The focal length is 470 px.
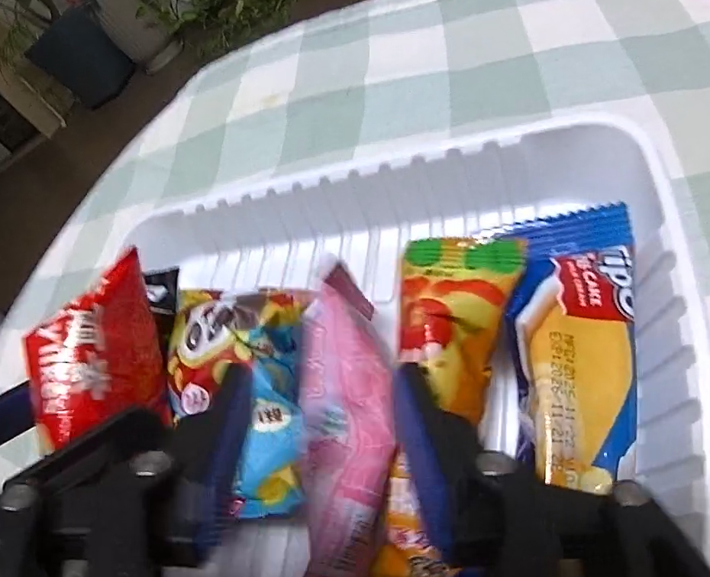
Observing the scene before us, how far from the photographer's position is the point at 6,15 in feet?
6.038

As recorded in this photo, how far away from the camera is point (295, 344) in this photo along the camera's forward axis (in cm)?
17.0

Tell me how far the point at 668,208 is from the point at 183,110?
1.331 feet

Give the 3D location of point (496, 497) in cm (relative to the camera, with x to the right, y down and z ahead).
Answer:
(2.4, 3.5, 7.0)

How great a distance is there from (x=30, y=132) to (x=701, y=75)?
3.457 meters

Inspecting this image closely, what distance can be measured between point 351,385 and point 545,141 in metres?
0.119

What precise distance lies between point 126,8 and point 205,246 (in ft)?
7.236

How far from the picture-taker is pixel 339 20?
1.141ft

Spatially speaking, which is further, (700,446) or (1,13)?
(1,13)

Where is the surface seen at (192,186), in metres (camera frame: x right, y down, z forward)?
(-0.118, -0.074, 0.321)

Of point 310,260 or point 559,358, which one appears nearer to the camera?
point 559,358

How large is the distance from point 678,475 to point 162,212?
270 mm

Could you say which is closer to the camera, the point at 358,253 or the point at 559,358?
the point at 559,358

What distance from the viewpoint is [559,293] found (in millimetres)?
131

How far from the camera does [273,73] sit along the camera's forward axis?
0.344 m

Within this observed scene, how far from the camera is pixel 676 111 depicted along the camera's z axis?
0.171 metres

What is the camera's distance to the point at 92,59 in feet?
6.304

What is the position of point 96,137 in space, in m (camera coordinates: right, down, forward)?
(-1.264, -0.726, 1.958)

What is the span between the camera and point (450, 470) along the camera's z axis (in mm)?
78

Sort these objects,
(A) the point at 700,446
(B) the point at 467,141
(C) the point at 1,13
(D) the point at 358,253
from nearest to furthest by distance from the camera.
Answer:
1. (A) the point at 700,446
2. (B) the point at 467,141
3. (D) the point at 358,253
4. (C) the point at 1,13

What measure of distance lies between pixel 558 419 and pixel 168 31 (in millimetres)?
2416

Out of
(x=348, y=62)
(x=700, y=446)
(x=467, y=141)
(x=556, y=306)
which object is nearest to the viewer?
(x=700, y=446)

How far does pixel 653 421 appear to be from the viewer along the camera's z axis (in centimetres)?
11.8
